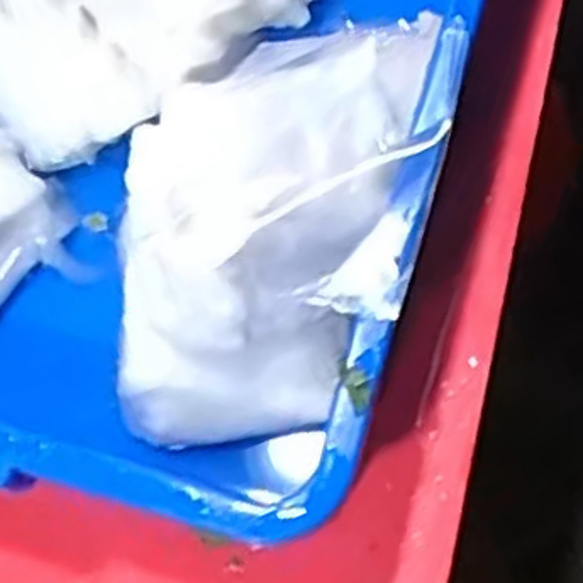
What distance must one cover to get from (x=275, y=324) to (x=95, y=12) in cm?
21.4

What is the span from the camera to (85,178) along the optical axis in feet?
2.081

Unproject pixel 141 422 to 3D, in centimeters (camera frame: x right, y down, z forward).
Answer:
(-7.6, 6.6, 56.3)

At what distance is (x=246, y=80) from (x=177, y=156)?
53mm

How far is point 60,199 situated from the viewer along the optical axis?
0.623 m

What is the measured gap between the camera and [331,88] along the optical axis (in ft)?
1.724

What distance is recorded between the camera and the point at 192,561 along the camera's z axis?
57.4 cm

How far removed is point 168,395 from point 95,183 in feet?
0.490

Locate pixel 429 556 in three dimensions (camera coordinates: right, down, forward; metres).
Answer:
(0.072, 0.135, 0.560)

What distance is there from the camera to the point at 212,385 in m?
0.558

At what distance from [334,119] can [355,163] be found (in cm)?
2.8

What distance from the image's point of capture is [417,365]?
1.943ft

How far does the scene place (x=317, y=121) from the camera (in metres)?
0.511

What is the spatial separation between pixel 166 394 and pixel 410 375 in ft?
0.436

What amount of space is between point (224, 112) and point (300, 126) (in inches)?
1.70

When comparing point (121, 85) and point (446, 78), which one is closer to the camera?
point (446, 78)

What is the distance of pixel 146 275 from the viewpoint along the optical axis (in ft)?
1.820

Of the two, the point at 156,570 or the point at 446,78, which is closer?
the point at 446,78

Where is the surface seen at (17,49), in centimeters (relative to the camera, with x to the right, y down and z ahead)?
(-16.1, -14.3, 63.4)

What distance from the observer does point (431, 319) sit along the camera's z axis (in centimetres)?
59.7
